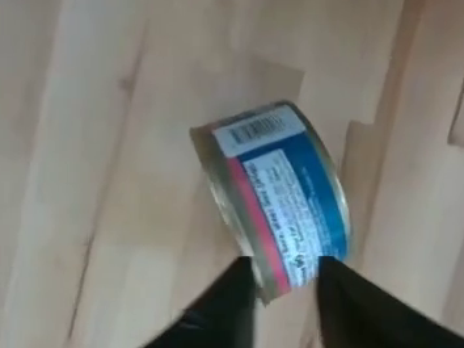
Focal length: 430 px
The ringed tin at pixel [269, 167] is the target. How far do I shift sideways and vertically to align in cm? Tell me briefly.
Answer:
0.5 cm left and 1.7 cm up.
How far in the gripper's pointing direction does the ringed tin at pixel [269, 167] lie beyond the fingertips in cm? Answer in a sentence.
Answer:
The ringed tin at pixel [269, 167] is 4.5 cm ahead.
